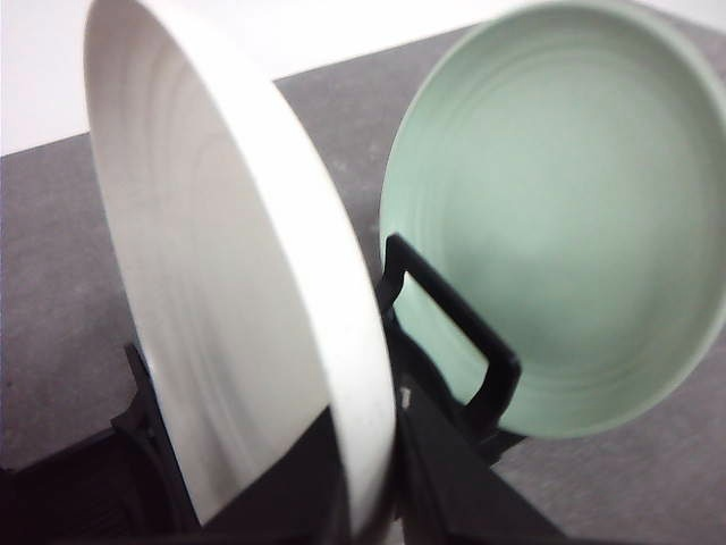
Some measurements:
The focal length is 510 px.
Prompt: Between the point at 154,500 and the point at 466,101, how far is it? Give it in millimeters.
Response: 267 mm

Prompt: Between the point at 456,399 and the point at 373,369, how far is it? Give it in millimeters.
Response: 197 mm

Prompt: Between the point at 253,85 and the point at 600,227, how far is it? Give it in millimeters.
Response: 198 mm

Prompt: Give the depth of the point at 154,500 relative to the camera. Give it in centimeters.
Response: 25.4 cm

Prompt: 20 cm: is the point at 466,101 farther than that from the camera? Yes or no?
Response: yes

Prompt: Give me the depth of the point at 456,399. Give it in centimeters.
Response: 28.1 cm

